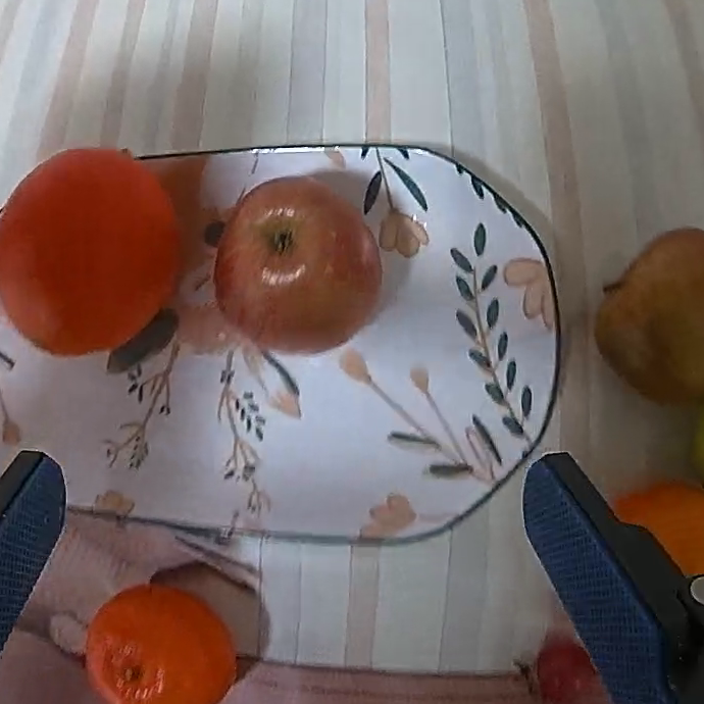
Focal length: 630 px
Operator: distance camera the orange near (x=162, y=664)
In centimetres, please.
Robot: about 20.2 centimetres
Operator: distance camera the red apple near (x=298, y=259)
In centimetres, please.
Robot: about 21.0 centimetres
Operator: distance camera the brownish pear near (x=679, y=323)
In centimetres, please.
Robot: about 18.5 centimetres
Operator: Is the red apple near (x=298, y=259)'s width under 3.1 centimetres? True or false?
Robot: false
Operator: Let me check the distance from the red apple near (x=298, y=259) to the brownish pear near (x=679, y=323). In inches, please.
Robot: about 5.2 inches
